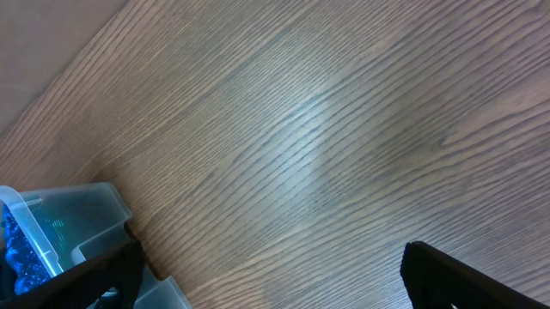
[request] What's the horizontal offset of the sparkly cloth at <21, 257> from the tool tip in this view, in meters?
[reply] Left by 0.276m
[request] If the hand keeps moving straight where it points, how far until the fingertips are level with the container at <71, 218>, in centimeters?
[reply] Approx. 19.5cm
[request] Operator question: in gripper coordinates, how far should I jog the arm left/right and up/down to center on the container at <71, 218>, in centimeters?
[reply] Left by 24.2cm, then down by 13.7cm
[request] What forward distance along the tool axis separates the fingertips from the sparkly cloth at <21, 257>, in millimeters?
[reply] Approx. 154mm
